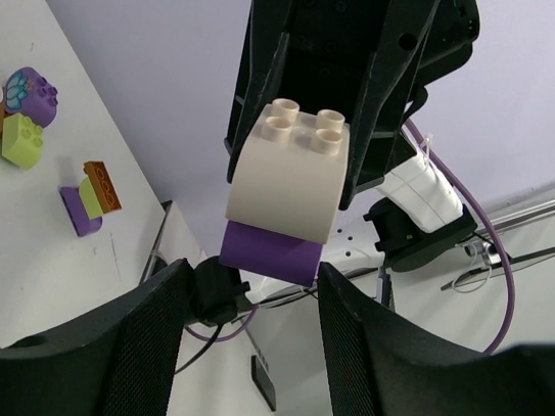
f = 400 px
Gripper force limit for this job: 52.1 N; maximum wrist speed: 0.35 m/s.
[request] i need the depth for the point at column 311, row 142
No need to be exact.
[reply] 0.12 m
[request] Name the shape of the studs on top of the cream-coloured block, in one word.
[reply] Round
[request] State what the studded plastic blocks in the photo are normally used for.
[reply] They are normally used as toy building bricks that click together to make things.
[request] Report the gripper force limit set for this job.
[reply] The gripper force limit is 52.1 N.
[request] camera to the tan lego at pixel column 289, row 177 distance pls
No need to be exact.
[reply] 0.12 m
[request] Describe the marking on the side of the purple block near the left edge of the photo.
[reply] It has a light blue flower-like design printed on it.
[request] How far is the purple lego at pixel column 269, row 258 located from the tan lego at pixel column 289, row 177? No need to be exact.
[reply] 0.03 m
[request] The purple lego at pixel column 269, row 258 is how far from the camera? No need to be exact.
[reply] 0.13 m
